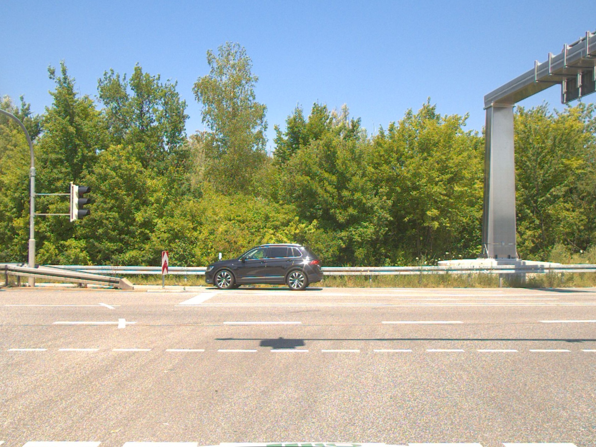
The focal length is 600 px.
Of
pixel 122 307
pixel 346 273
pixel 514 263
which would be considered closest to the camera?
pixel 122 307

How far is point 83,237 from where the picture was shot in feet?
99.2

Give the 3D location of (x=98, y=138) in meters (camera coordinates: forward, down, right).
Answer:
(31.14, -4.21, -10.44)

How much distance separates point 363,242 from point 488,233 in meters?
5.45

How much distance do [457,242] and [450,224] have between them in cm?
549

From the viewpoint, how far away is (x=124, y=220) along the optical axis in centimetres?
2936

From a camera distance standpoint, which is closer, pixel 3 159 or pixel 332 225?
pixel 332 225

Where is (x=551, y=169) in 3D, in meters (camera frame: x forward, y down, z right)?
(30.63, -2.58, 12.74)

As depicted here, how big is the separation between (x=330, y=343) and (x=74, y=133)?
77.2 ft

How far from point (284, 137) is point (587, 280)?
53.4ft

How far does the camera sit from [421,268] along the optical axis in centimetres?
2457

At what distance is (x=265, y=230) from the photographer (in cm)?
2703

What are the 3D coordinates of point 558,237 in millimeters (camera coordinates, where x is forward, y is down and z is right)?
(31986, 676, 13702)

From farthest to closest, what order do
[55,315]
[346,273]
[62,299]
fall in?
[346,273], [62,299], [55,315]

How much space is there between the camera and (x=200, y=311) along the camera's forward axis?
12939 mm

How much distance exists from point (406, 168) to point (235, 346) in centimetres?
1878

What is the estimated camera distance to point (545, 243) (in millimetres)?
31682

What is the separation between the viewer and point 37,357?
24.1 feet

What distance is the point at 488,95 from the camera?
2716 centimetres

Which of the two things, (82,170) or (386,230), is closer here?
(386,230)

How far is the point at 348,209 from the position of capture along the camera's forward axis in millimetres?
26716

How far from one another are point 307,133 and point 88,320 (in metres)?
21.9
